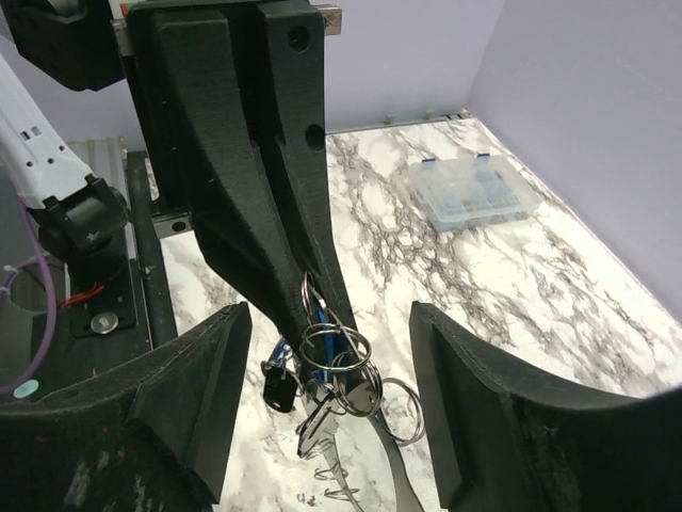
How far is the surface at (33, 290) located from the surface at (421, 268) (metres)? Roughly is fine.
0.52
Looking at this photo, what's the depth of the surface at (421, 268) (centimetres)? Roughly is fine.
64
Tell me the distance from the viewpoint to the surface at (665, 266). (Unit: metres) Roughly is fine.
0.66
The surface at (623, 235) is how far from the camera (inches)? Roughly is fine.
28
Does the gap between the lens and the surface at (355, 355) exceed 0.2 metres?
Nope
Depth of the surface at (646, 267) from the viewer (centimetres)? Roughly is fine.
69
